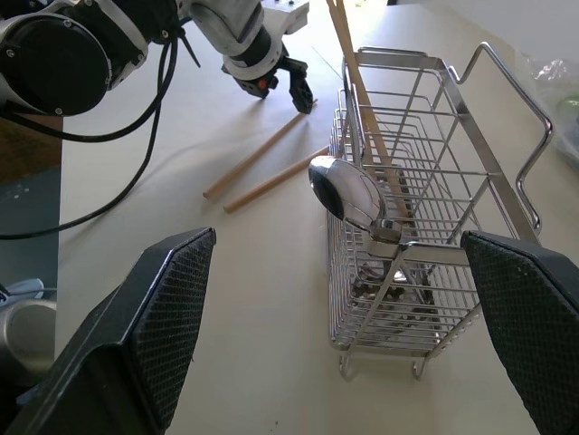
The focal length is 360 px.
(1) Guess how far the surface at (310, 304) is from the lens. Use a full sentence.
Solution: Relative to the camera, the surface at (310, 304) sits at a depth of 29.4 centimeters.
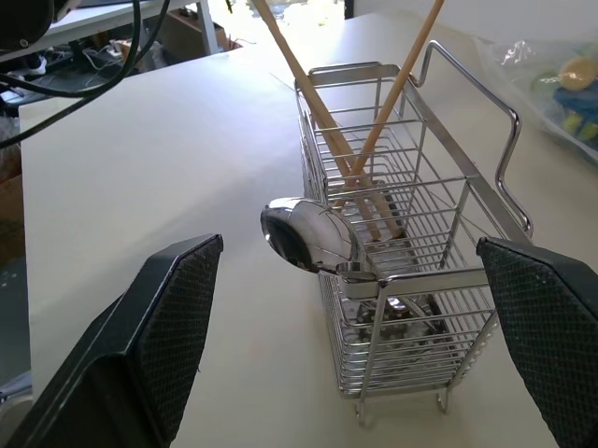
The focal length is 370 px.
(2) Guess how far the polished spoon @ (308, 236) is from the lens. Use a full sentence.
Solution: Relative to the camera, the polished spoon @ (308, 236) sits at a depth of 15.2 centimeters.
